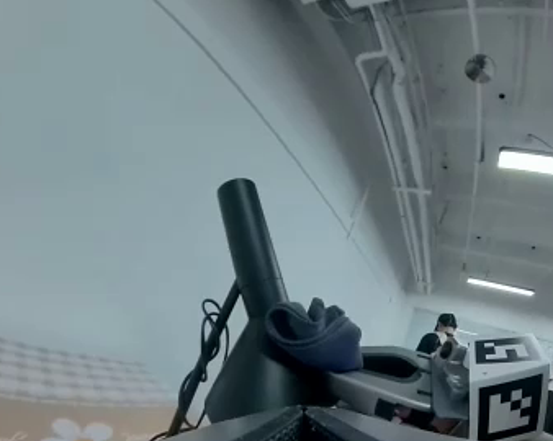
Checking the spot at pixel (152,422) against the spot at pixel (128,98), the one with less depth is the spot at pixel (152,422).
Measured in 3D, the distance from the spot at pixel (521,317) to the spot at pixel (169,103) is 5.91 metres.
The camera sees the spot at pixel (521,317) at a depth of 3.15 metres.
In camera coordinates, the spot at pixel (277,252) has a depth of 1.61 metres.
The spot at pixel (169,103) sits 1.04 metres from the camera.
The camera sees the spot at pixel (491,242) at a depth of 3.64 metres.
